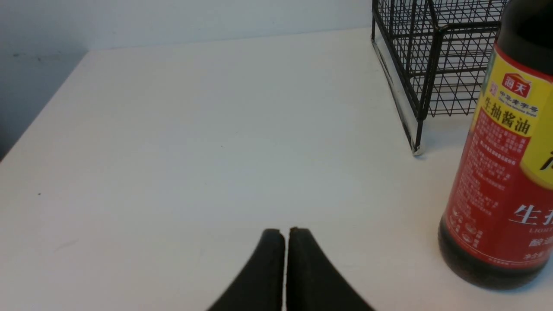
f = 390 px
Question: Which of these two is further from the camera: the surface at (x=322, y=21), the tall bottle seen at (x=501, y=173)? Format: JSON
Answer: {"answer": "surface at (x=322, y=21)"}

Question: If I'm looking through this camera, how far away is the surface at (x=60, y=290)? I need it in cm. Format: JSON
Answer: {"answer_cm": 31.6}

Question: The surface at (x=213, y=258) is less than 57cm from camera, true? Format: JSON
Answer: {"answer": true}

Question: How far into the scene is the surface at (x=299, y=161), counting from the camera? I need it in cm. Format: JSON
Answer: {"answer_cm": 40.2}

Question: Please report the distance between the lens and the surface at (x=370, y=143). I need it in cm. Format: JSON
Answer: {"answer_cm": 41.3}

